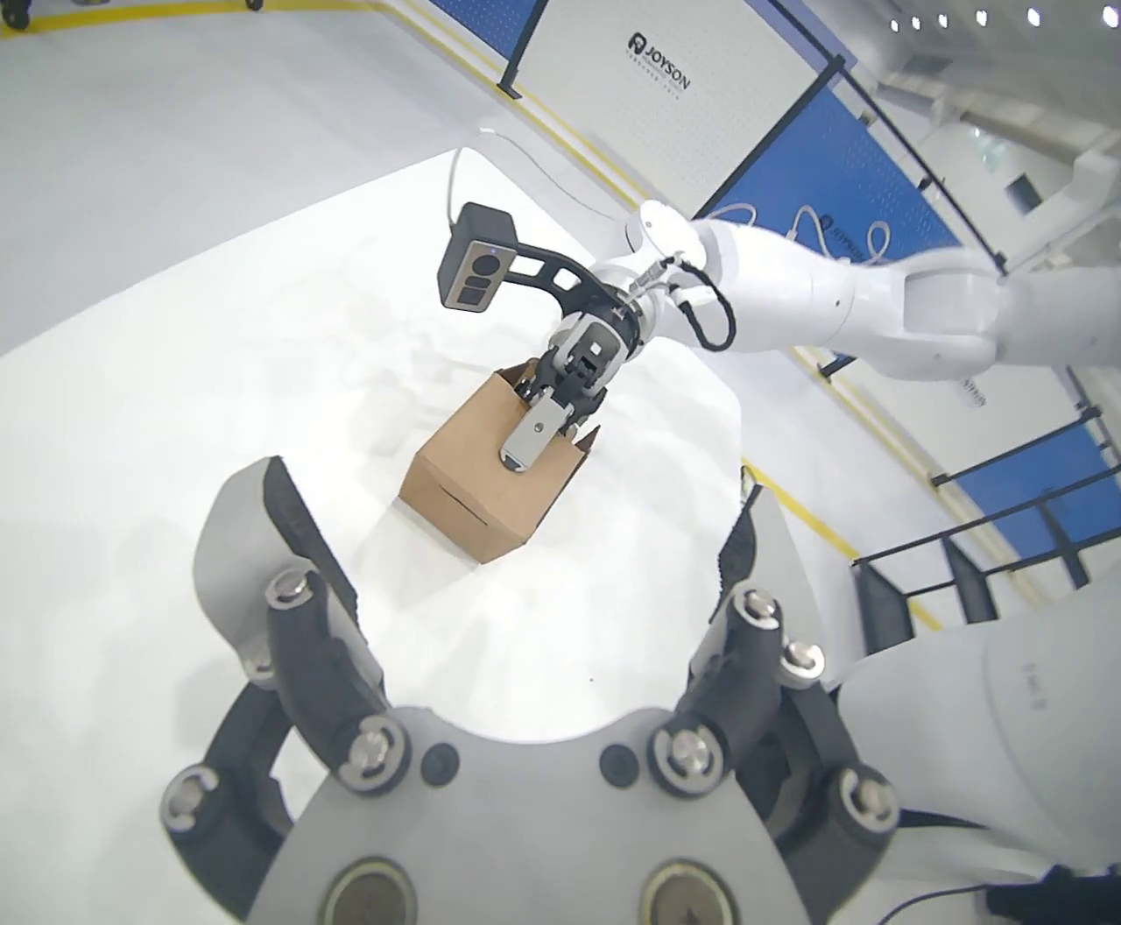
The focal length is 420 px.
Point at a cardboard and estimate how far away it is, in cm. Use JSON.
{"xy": [457, 483], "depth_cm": 24.7}
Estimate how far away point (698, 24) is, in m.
1.974
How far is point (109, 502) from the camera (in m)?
0.202
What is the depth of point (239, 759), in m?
0.071
